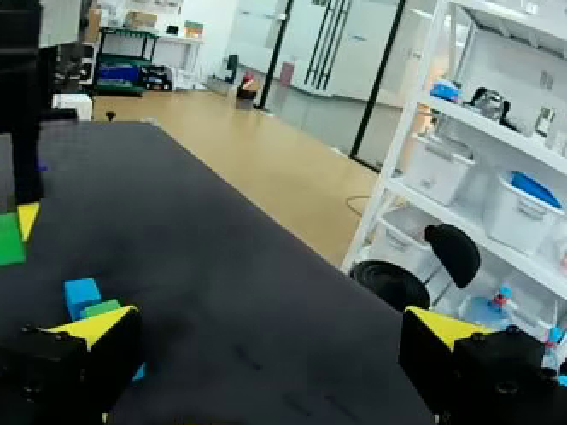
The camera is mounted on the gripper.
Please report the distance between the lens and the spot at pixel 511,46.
140.5 cm
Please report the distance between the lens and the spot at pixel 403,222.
172.6 cm
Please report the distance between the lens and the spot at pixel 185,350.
31.2 cm
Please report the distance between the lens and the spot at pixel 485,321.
110.4 cm
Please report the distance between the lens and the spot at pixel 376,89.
332.4 cm
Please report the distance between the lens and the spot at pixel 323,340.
37.5 cm
